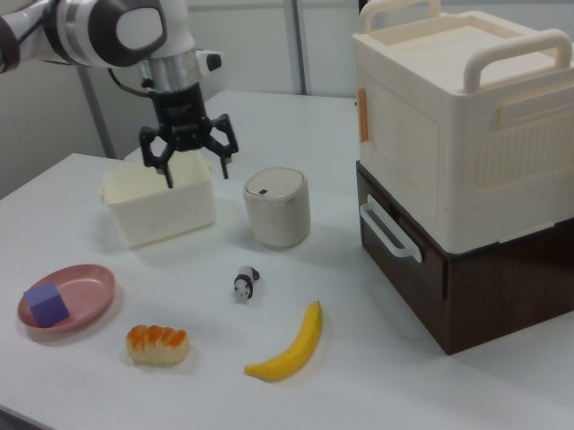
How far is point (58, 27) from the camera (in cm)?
68.0
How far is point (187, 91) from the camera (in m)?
0.796
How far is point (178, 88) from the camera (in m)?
0.789
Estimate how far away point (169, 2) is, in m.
0.723
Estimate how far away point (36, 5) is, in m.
0.701
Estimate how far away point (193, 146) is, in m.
0.855
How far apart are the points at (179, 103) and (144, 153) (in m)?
0.111
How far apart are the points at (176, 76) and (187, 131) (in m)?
0.099
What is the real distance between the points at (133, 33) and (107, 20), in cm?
3.5
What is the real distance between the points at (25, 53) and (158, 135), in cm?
21.7
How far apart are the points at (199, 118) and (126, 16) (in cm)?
19.7
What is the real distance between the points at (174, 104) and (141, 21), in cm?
14.0
